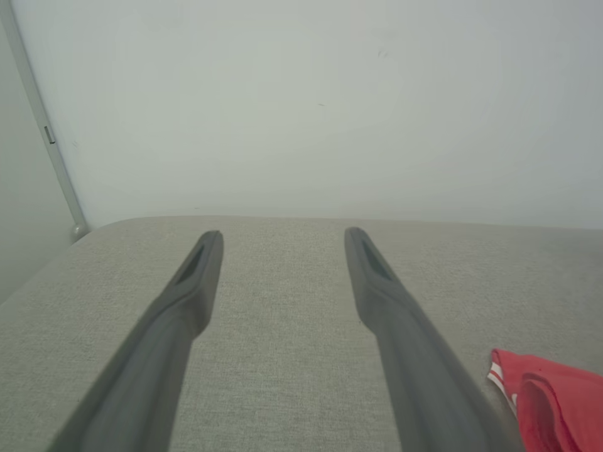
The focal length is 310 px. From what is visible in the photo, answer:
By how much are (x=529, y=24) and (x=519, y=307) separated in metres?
0.493

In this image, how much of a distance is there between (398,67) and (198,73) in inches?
14.50

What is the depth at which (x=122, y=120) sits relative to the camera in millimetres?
617

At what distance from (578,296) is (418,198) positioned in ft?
1.186

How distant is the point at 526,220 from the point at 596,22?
387 mm

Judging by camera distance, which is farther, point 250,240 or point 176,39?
point 176,39

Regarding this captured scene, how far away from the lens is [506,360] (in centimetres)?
25.8

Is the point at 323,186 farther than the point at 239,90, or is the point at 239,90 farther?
the point at 323,186

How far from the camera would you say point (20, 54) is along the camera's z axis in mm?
536

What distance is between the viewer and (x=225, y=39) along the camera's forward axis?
53.8 cm

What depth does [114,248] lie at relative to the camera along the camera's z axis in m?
0.434

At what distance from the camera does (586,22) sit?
0.496 meters

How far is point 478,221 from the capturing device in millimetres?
685

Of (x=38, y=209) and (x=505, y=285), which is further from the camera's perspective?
(x=38, y=209)

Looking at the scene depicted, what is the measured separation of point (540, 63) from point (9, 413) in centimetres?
84.2

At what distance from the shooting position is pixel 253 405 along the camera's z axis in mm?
238

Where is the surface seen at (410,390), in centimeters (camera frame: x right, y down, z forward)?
(2.1, 3.2, 6.0)

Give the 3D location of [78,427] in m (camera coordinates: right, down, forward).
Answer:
(-0.038, 0.035, 0.052)

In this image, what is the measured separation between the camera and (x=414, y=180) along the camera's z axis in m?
0.647

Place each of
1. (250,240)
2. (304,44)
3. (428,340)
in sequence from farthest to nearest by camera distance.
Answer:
(304,44) → (250,240) → (428,340)

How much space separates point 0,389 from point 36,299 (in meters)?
0.123

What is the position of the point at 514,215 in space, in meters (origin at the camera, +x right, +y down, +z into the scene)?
(0.468, -0.025, 0.676)

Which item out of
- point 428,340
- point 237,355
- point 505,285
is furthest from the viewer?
point 505,285
